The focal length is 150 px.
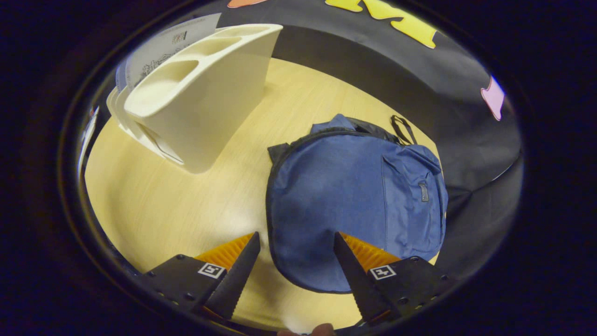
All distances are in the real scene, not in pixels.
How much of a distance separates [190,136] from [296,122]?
0.193m

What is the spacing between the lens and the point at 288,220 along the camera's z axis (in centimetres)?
17.5

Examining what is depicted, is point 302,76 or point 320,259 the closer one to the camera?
point 320,259

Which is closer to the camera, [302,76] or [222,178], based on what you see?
[222,178]

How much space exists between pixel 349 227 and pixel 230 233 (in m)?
0.159

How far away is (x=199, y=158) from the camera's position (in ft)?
0.496

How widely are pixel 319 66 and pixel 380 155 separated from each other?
0.373m

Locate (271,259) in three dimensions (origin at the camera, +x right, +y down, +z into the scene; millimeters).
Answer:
(-39, 136, 170)

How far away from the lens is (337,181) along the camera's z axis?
0.199 metres

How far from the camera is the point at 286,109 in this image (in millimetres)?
272

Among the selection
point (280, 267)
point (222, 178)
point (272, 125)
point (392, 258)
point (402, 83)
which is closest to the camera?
point (392, 258)

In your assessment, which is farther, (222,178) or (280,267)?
(222,178)

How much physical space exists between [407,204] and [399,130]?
0.830 feet

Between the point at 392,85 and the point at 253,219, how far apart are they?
51.7cm

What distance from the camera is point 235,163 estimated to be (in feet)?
0.690

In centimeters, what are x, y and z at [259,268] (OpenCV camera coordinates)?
(-5.6, 15.1, 16.1)

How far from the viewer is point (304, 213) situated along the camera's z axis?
179mm

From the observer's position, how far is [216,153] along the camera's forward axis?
191 mm

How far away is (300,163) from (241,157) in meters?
0.090

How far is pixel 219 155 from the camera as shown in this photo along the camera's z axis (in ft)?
0.682

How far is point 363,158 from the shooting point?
221mm

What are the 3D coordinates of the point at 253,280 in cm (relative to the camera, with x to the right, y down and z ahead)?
(-6.5, 17.3, 15.0)

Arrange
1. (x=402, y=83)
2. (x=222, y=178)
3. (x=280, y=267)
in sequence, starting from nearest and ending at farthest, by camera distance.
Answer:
(x=280, y=267) < (x=222, y=178) < (x=402, y=83)
